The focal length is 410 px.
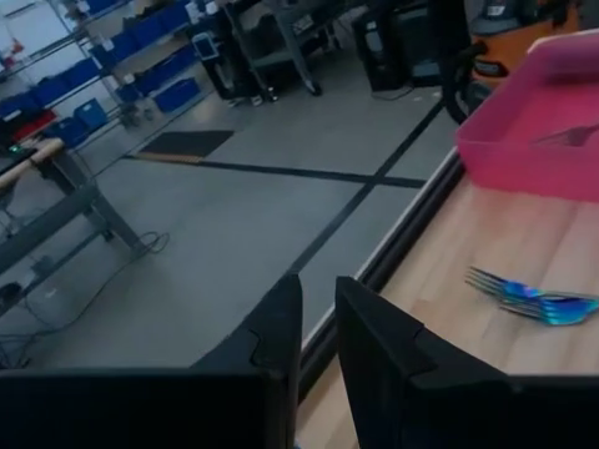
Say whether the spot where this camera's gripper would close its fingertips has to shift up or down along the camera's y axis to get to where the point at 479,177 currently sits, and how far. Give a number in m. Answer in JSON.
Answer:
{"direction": "up", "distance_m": 0.074}

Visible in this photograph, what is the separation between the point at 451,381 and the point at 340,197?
7.054ft

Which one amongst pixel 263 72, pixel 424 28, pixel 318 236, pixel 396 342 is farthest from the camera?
pixel 263 72

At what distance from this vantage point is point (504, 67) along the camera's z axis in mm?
1969

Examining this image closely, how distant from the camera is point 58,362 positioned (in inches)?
80.09

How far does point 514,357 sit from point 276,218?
1991 millimetres

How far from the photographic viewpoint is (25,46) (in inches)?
165.26

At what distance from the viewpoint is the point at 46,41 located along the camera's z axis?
14.080 ft

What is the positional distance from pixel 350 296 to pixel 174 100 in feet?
17.280

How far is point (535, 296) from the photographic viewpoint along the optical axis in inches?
13.45

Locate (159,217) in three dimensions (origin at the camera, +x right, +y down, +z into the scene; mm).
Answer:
(-1027, -49, 2926)

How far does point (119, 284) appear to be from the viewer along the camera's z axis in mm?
2401

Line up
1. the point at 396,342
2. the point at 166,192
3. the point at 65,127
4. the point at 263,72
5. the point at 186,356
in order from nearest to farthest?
the point at 396,342 → the point at 186,356 → the point at 166,192 → the point at 263,72 → the point at 65,127

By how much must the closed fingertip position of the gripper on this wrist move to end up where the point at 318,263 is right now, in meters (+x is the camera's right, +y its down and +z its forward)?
(0.078, 0.158, 1.725)

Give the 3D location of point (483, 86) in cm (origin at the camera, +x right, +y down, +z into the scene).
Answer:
(94.5, -70.8, 209.2)

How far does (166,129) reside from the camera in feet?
15.319

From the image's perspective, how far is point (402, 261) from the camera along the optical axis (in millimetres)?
439

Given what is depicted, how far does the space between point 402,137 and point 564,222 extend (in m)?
2.096

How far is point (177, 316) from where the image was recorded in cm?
195.3

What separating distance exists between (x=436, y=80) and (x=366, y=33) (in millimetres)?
589

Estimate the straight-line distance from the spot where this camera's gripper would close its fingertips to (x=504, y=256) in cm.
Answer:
33.9

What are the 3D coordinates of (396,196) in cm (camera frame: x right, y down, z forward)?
(47.4, -13.7, 200.0)

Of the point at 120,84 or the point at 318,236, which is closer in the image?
the point at 318,236

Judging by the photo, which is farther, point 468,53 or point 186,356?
point 468,53

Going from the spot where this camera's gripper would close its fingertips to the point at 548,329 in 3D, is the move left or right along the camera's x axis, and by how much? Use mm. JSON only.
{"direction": "right", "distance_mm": 188}

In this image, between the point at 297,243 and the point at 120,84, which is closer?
the point at 297,243

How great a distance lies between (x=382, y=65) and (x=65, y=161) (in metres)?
2.165
